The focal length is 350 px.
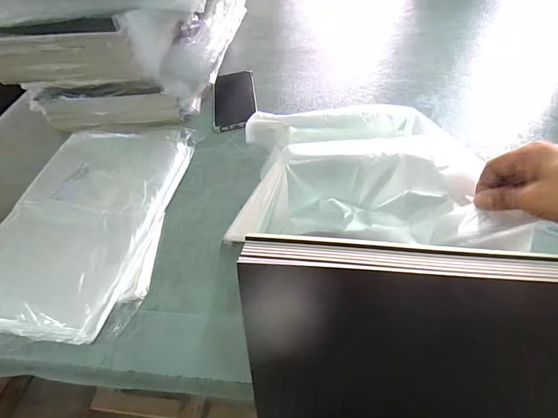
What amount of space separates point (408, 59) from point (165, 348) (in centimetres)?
68.6

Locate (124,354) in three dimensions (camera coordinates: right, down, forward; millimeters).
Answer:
(-170, 162, 395)

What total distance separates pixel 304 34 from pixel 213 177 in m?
0.51

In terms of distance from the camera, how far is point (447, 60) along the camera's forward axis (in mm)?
697

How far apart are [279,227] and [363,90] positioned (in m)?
0.39

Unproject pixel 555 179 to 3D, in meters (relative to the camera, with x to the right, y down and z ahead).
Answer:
(0.206, -0.022, 0.249)

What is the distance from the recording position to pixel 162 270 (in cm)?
45.6

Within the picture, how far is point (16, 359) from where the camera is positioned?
16.58 inches

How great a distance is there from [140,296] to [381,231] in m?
0.30

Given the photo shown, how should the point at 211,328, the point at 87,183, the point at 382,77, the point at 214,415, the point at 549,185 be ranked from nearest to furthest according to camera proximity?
1. the point at 549,185
2. the point at 211,328
3. the point at 87,183
4. the point at 382,77
5. the point at 214,415

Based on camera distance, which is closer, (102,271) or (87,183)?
(102,271)

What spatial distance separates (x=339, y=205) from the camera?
0.40m

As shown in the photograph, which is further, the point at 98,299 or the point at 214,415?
the point at 214,415

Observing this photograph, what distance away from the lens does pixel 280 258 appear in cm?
27.4

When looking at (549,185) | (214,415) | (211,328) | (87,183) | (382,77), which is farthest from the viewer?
(214,415)

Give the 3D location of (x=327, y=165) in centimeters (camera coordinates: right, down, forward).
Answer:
(5.4, -4.9, 38.7)

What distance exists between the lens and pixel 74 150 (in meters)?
0.62

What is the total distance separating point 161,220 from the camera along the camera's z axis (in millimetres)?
506

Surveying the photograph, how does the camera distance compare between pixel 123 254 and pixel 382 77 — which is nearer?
pixel 123 254

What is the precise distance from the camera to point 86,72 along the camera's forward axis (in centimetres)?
58.0

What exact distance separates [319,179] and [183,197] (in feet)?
0.77

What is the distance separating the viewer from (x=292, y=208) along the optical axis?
399 mm

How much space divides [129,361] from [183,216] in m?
0.20
